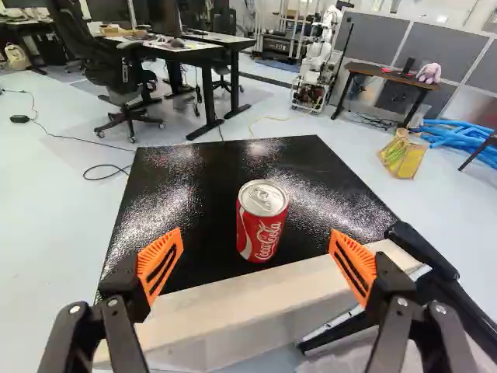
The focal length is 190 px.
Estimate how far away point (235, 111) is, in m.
2.438
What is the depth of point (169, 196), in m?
0.333
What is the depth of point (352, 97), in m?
2.887
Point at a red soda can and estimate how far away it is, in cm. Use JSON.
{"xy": [262, 221], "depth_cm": 19.2}
